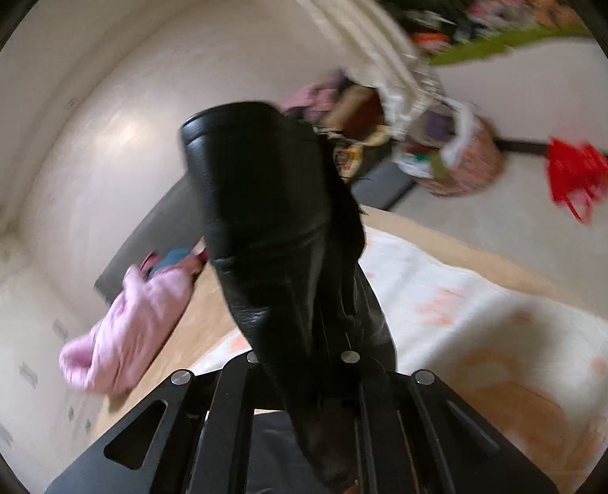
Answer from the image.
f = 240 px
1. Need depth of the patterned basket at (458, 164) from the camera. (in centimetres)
About 94.3 cm from the camera.
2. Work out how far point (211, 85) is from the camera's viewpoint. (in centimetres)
The camera is 170.1 cm from point (211, 85).
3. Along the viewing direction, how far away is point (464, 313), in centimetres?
The camera is 23.9 cm from point (464, 313).
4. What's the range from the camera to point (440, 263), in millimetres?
I'd estimate 331 mm.
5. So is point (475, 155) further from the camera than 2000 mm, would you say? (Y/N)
N
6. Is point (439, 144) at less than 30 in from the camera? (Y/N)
N
